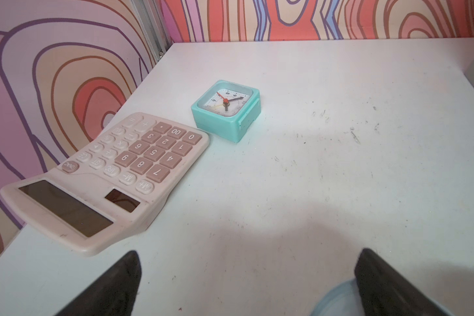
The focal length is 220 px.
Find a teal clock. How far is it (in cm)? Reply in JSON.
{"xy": [227, 109], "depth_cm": 24.4}
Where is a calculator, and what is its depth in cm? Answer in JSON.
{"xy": [96, 200], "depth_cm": 18.3}
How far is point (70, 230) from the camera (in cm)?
15.4
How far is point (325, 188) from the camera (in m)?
0.198
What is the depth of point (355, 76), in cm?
29.9
